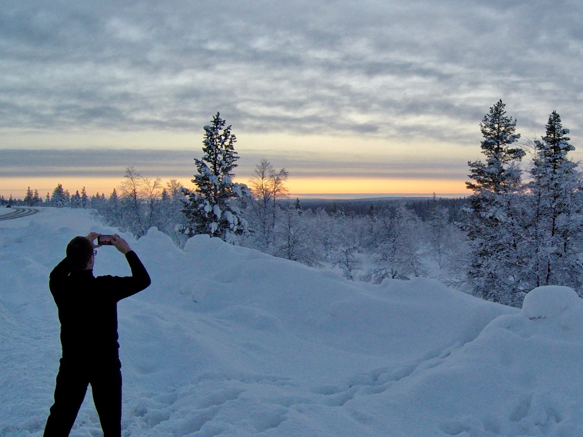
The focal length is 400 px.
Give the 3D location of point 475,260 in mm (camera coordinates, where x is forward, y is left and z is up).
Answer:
(18073, -8422, -1916)

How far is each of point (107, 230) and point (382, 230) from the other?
35.7 metres

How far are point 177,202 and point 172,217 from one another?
296 cm

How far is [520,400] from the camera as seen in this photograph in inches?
172

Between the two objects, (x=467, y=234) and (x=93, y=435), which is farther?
(x=467, y=234)

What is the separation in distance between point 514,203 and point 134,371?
15412mm

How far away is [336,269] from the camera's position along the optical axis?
44685mm

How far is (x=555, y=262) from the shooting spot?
14.4 m

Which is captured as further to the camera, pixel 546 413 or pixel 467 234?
pixel 467 234

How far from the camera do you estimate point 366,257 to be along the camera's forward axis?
70.3m

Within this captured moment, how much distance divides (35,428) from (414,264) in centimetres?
3148

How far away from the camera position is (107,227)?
2223 cm

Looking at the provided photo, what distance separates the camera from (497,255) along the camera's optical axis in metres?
15.9

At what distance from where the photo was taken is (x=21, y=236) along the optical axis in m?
17.0

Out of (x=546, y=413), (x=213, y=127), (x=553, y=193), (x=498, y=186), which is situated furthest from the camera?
(x=213, y=127)

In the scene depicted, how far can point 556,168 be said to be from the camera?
18025mm

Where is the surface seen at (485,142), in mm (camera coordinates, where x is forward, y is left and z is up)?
(21203, -10439, 4073)

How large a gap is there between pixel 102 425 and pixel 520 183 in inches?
678

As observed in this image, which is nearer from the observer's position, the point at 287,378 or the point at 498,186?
the point at 287,378

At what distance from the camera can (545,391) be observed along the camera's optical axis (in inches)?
175

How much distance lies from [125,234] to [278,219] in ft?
48.3

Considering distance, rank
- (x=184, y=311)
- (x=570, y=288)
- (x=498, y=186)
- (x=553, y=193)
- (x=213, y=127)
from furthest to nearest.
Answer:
1. (x=213, y=127)
2. (x=498, y=186)
3. (x=553, y=193)
4. (x=184, y=311)
5. (x=570, y=288)

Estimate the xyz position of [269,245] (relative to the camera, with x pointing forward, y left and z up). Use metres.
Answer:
(32.41, 1.81, -2.22)
